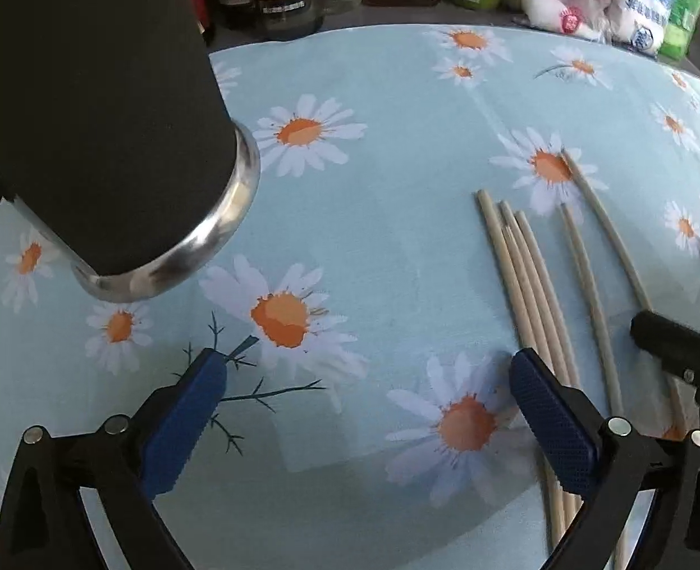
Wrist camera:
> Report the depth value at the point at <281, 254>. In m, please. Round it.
0.14 meters
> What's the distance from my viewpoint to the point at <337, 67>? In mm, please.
189 millimeters
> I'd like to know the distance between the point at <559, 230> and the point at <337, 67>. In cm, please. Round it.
16 centimeters
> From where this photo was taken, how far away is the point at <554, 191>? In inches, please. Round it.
6 inches
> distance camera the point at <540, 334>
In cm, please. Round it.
11 centimeters
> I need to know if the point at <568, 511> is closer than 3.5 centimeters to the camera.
no
